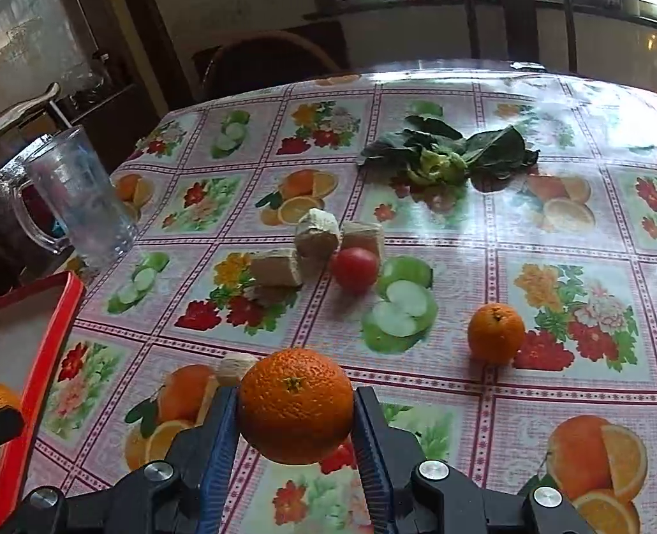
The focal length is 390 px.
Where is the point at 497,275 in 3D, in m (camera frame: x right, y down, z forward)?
(0.121, 0.004, 0.262)

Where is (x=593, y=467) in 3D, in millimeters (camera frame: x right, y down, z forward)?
(142, 99, 150)

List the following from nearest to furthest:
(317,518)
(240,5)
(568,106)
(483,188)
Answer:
(317,518) < (483,188) < (568,106) < (240,5)

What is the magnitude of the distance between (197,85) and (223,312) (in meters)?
1.870

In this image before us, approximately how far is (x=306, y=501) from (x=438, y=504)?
0.436ft

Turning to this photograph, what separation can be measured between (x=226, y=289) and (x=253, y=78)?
167.3cm

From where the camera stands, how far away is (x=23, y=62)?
3.401 ft

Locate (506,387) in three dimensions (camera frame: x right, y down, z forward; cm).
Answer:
(10.3, 6.6, 20.0)

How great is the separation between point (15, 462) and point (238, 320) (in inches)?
8.22

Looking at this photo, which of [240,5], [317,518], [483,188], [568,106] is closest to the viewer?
[317,518]

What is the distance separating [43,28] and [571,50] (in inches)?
78.90

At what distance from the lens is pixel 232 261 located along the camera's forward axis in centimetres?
33.9

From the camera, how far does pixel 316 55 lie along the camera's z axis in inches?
60.24

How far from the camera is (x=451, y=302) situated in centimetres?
25.5

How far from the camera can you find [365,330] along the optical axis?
253 mm

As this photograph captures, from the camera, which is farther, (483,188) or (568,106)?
(568,106)

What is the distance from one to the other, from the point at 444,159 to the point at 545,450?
0.811ft

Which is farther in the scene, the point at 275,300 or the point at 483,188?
the point at 483,188

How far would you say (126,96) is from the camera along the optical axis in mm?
1378

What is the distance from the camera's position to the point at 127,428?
8.89 inches

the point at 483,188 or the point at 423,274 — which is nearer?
the point at 423,274

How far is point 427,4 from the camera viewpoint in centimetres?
122.7

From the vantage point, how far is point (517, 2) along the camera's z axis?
100.0cm
